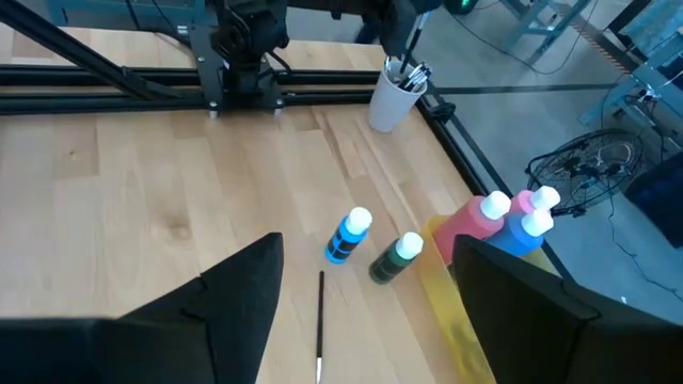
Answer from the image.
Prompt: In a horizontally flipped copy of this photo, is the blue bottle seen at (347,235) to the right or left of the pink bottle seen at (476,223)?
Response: right

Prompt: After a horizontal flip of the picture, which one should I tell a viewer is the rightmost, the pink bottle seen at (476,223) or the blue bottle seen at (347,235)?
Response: the blue bottle

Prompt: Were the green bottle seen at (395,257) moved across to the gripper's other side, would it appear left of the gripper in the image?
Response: yes

